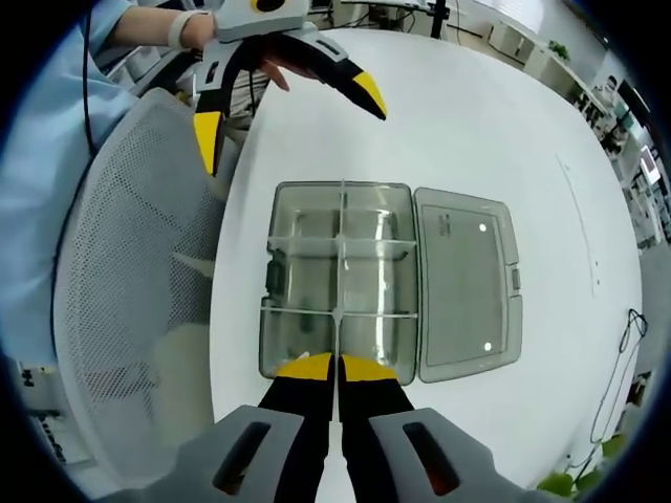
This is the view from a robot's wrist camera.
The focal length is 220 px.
Report the depth value at the surface at 280,353. Report lengths in cm.
Answer:
It's roughly 18.5 centimeters from the lens.
Which is at a greater distance from the camera, the surface at 299,219 or the surface at 392,116?
Answer:
The surface at 392,116 is more distant.
How far is the surface at 299,219 away from the surface at 362,210 in cm?
Answer:
Roughly 6.3 centimeters.
how far away is the surface at 234,196 from the camera in this shot
Report lengths in cm.
Answer:
The surface at 234,196 sits about 23.1 centimeters away.
I'd like the distance from the camera to the surface at 404,187. Report lengths in cm.
Answer:
The camera is 17.2 centimeters from the surface at 404,187.
What is the depth value of the surface at 362,210 in cm?
Answer:
Estimated at 21.5 centimeters.
